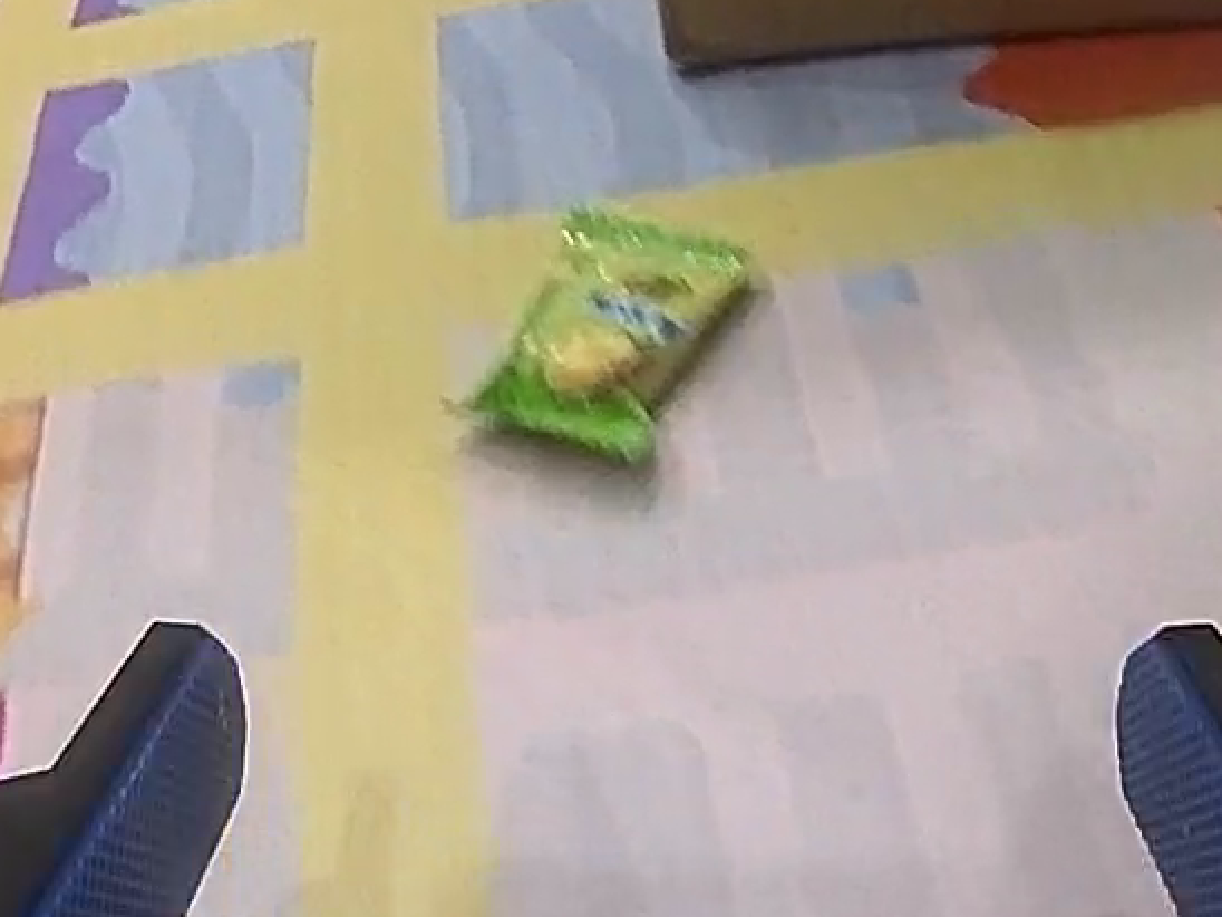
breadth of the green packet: 2.6 centimetres
